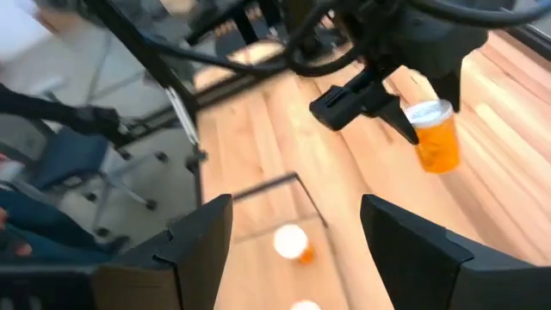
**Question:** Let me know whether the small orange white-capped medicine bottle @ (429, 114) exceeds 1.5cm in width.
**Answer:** Yes.

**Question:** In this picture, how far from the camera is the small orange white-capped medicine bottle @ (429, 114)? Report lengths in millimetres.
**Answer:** 262

